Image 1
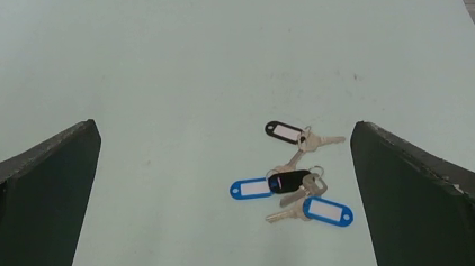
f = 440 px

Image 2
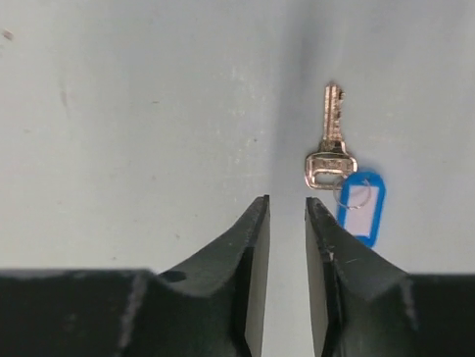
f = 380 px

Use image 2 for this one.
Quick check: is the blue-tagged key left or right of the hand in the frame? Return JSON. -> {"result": "right"}
